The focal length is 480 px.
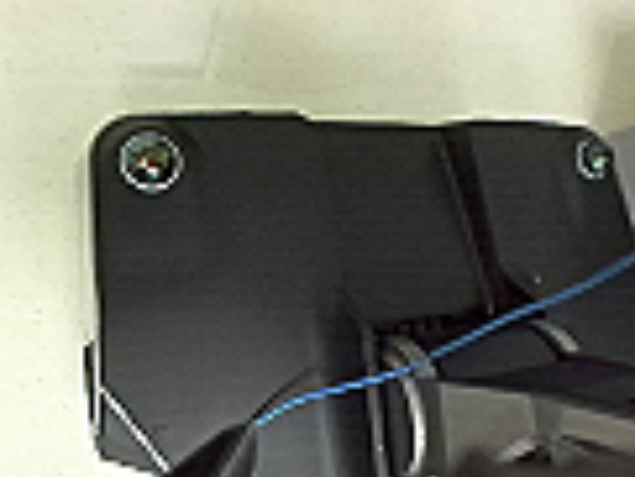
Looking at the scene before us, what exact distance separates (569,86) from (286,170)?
0.847 metres

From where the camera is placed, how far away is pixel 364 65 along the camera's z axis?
2.841ft

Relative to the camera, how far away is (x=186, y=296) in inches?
16.76

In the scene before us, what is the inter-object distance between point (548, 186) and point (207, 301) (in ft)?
1.406

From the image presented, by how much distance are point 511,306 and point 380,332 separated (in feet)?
0.564

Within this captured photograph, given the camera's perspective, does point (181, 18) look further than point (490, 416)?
Yes

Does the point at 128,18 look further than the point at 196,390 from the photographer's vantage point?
Yes

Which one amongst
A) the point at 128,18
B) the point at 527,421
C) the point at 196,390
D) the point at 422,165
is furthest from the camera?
the point at 128,18

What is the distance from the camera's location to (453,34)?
3.101ft

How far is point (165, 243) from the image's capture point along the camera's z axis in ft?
1.412

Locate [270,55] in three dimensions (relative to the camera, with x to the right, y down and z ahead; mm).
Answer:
(-79, -309, 801)

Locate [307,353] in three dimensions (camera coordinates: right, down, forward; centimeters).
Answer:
(-0.9, 10.5, 43.2)

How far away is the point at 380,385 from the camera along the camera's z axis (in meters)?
0.393

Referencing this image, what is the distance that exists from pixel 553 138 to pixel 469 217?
161mm

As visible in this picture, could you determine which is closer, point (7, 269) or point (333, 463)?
point (333, 463)

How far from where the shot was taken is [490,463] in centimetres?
31.6

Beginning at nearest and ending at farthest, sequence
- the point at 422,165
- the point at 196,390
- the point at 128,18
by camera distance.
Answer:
1. the point at 196,390
2. the point at 422,165
3. the point at 128,18

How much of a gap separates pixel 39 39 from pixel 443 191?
23.91 inches

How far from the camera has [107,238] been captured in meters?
0.417

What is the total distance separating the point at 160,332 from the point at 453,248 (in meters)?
0.333

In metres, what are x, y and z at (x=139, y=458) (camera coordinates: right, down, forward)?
(-0.147, 0.182, 0.392)

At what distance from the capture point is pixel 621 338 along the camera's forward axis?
572 millimetres

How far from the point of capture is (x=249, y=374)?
1.377 ft
